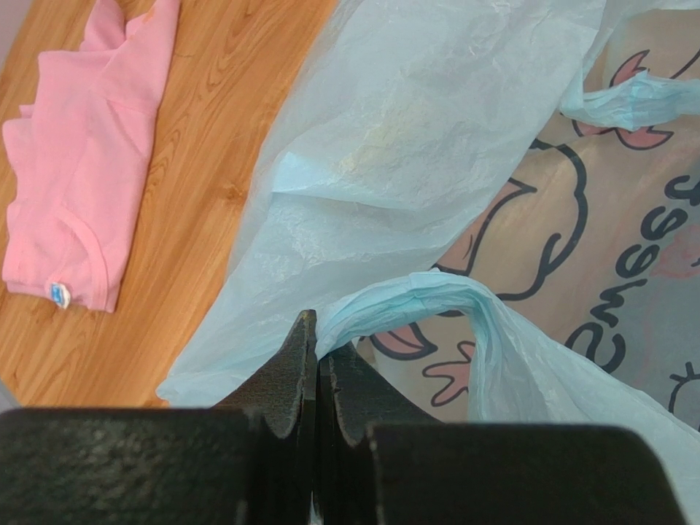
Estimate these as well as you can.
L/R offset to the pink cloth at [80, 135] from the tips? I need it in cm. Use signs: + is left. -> +25.2
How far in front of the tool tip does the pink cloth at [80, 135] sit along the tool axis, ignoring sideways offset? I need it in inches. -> 13.0
